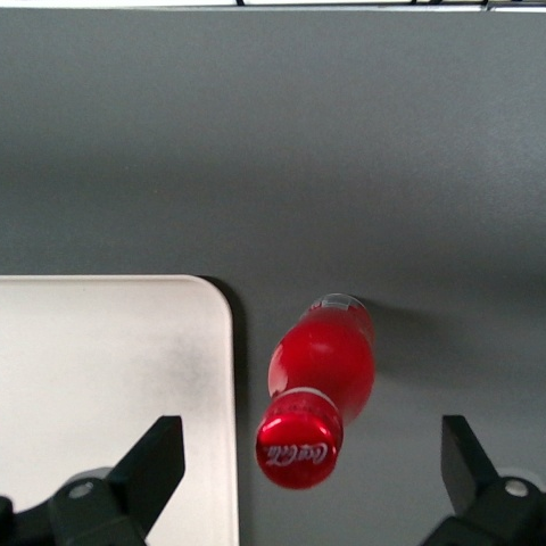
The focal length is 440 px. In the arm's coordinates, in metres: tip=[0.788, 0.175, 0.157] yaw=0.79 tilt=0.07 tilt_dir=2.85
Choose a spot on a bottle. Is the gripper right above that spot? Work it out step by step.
Bottle: at (321, 364)
Going straight down, the gripper lands at: (307, 424)
Error right in the image ≈ 0.004 m
Error up in the image ≈ 0.016 m
Image right, in the arm's axes = (cos(yaw), sin(yaw)) = (cos(0.79), sin(0.79)) = (0.704, 0.710)
Image up, in the arm's axes = (-sin(yaw), cos(yaw)) = (-0.710, 0.704)
Move = error right × image right + error up × image up = 0.004 × (0.704, 0.710) + 0.016 × (-0.710, 0.704) = (-0.009, 0.014) m
Target = tip + move = (0.788, 0.175) + (-0.009, 0.014) = (0.779, 0.189) m
Length of the move = √((-0.009)² + 0.014²) = 0.017 m
Lined up (within 0.02 m)? 0.017 < 0.02, so yes
